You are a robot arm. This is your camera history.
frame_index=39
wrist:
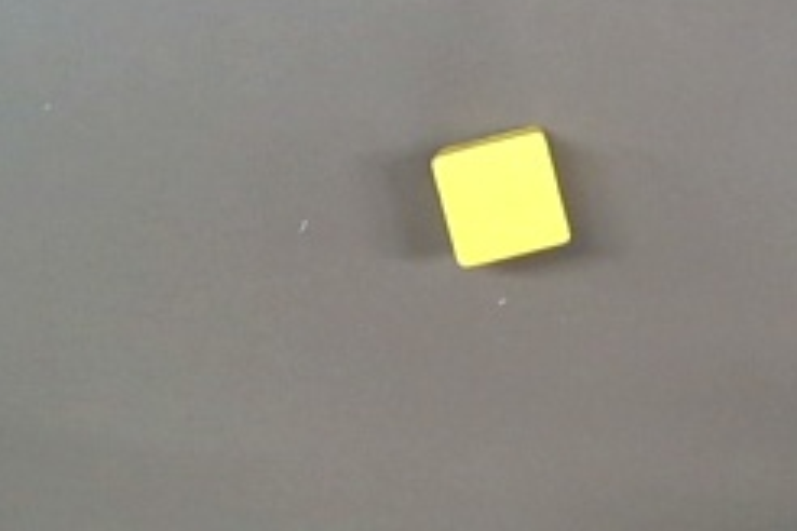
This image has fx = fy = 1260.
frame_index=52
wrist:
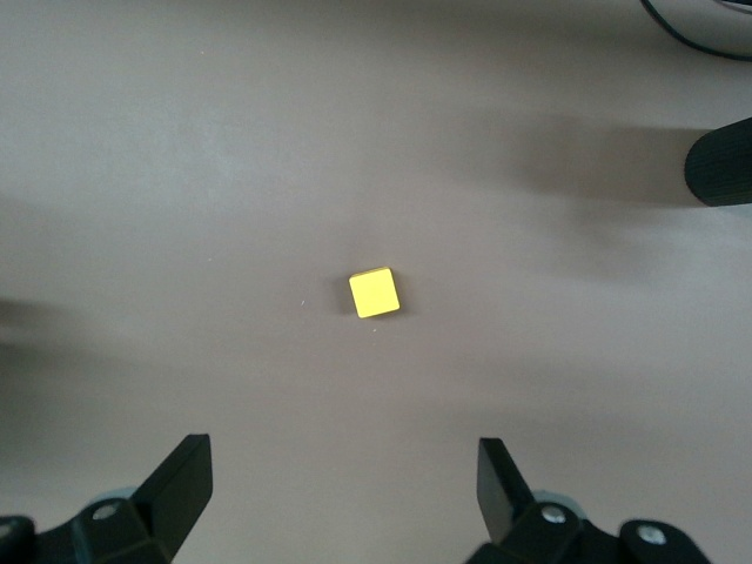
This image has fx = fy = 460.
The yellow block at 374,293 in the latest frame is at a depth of 53.5 centimeters.
